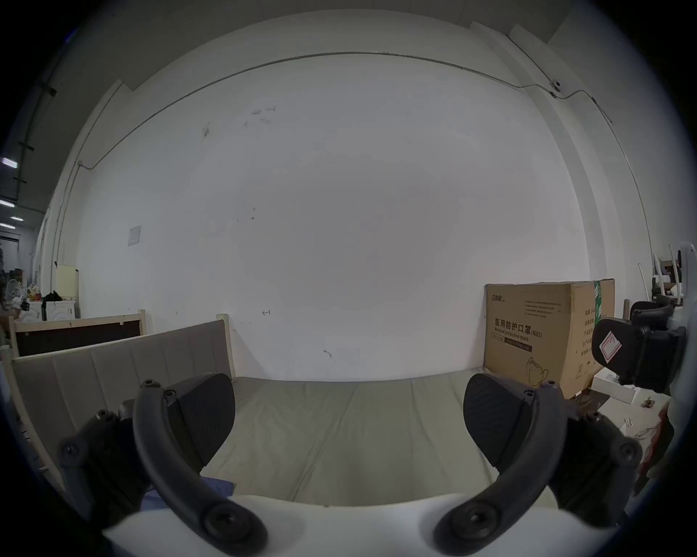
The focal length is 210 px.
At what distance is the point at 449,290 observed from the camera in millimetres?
1053

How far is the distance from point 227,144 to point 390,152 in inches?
45.07

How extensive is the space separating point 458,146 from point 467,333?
1210 mm

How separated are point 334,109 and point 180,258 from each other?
1.467 m

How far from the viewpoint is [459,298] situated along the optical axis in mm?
1050

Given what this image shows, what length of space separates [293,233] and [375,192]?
0.511 meters

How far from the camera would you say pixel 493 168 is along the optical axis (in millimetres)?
1053

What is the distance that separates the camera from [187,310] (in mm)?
1072

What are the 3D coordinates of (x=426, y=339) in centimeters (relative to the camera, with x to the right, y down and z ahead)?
(42.5, 32.8, 104.6)

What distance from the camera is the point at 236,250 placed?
3.562 ft

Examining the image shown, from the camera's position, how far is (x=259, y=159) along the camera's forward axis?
3.639 feet

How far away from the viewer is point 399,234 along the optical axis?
3.516 feet

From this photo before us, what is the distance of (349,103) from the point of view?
111.5cm

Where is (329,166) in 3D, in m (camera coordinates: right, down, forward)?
(-0.116, -0.664, 1.098)

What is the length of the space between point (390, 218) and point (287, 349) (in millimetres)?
913

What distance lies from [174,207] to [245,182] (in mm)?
627

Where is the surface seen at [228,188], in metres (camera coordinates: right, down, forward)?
(-0.774, -0.588, 1.101)

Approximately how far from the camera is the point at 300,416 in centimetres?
69.4
